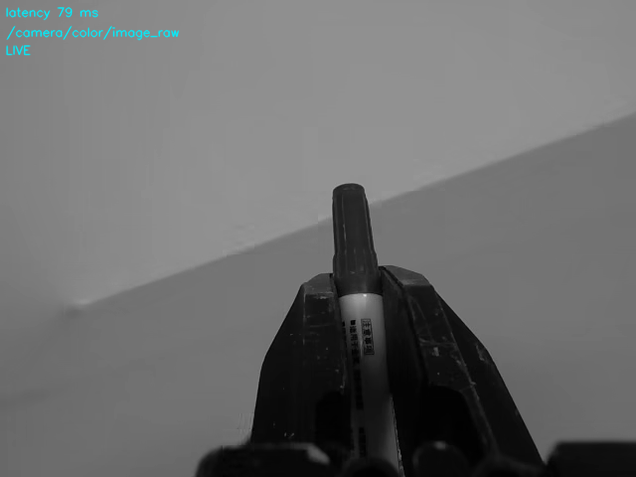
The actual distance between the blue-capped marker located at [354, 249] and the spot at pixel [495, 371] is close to four centimetres.
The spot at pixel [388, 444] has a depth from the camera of eight centimetres.
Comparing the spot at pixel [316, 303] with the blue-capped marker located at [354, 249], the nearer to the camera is the spot at pixel [316, 303].
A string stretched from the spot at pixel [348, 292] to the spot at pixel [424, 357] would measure three centimetres.
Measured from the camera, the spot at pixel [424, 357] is six centimetres away.
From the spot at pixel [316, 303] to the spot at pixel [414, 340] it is two centimetres.
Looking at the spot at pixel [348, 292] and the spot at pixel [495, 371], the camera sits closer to the spot at pixel [495, 371].
